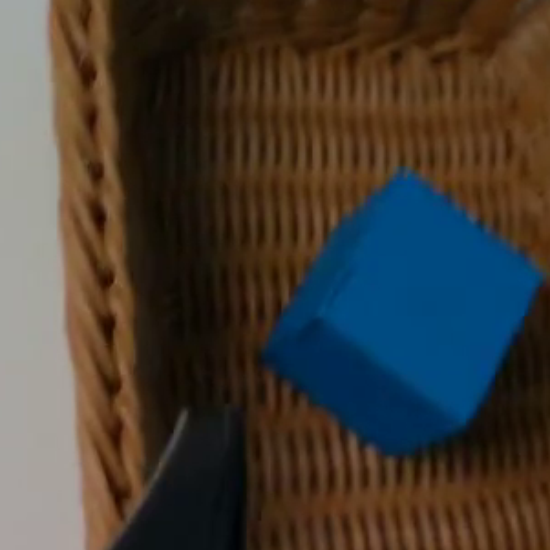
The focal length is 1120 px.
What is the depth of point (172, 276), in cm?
34.1
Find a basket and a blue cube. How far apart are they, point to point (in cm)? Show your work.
Basket: at (106, 253), depth ≈ 28.1 cm
Blue cube: at (406, 311), depth ≈ 29.9 cm
Offset across the image ≈ 8.0 cm
Depth offset = 29.9 − 28.1 = 1.8 cm
Distance = √(offset across the image² + depth offset²) = √(8.0² + 1.8²) = 8.2 cm
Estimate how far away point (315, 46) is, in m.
0.384
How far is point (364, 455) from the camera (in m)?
0.341
